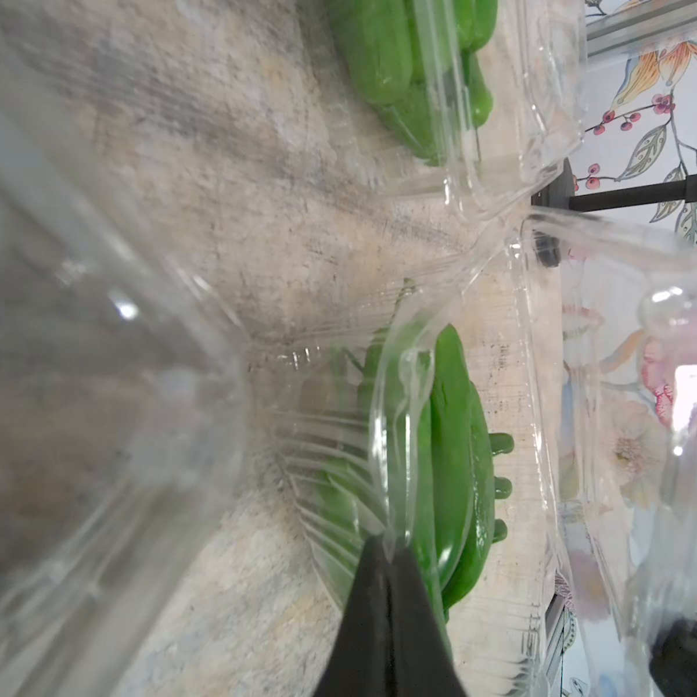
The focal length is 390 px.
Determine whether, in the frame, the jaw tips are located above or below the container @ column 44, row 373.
Below

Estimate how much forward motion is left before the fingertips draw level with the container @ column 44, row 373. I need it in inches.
Around 0.3 inches

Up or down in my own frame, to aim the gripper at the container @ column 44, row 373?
Up

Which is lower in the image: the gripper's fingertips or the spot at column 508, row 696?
The spot at column 508, row 696

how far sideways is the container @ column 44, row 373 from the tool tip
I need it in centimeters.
Left: 7.3 centimeters

